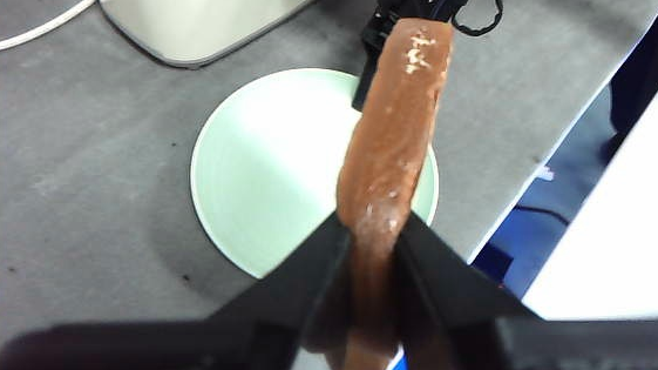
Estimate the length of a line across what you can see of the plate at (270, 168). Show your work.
True span ≈ 18.2 cm
Edge pixels: (240, 267), (293, 69)
Span in pixels = sqrt((293 - 240)^2 + (267 - 69)^2) = 205 px
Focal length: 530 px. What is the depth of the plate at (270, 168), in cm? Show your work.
Distance from the camera = focal length * true span / span in pixels = 530 * 18.2 / 205 = 47.1 cm
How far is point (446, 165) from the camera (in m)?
0.486
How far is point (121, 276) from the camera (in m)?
0.397
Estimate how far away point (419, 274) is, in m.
0.094
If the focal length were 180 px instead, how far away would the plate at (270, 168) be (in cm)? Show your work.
Distance from the camera = focal length * true span / span in pixels = 180 * 18.2 / 205 = 16.0 cm
